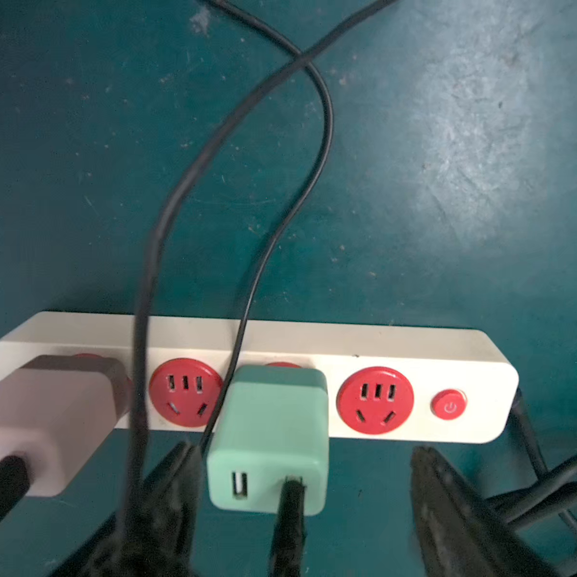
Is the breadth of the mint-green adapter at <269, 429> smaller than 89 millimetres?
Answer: Yes.
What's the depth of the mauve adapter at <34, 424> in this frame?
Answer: 4.1 inches.
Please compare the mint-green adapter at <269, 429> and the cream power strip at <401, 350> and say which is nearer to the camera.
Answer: The mint-green adapter.
